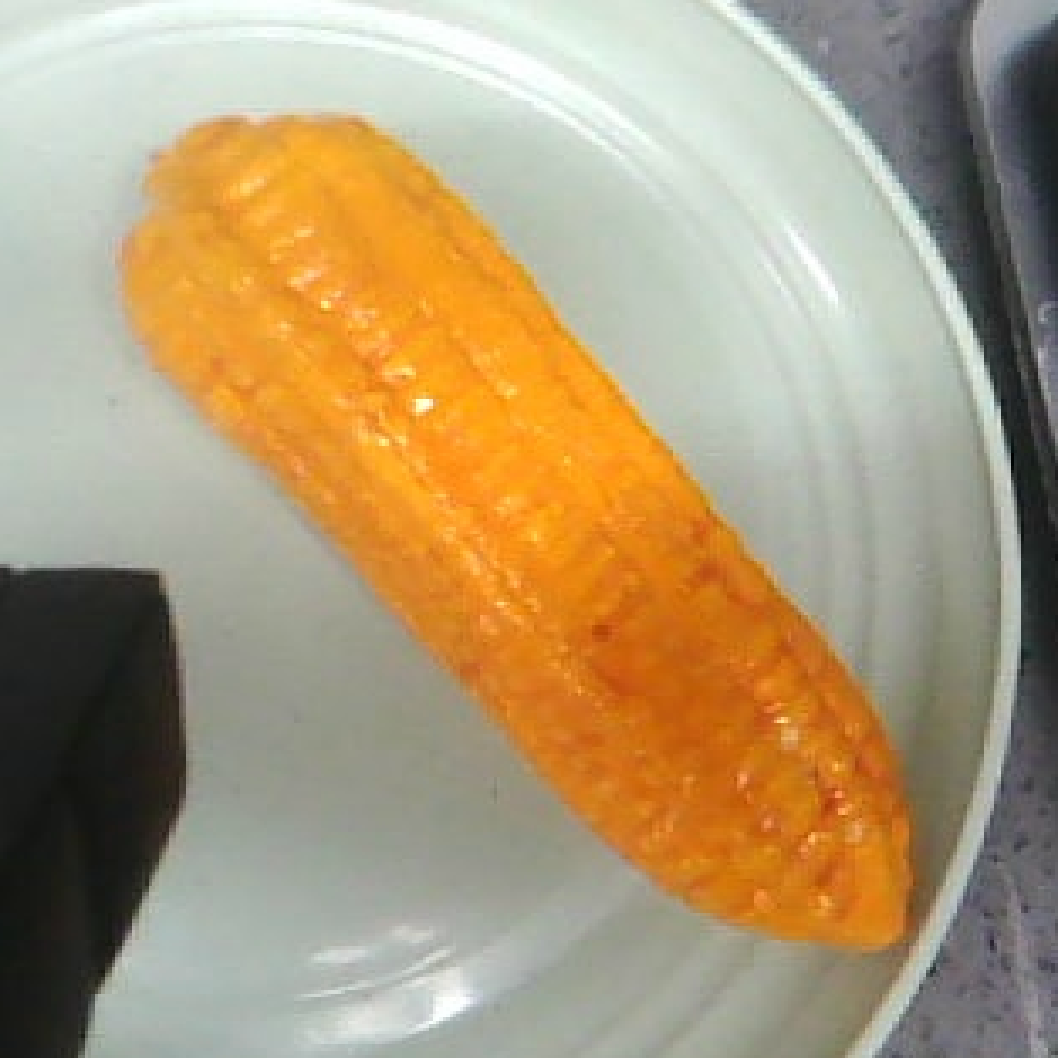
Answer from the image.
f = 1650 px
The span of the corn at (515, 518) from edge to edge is 4.0 cm.
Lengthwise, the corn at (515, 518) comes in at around 13.7 cm.
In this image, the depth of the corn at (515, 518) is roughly 20.6 cm.
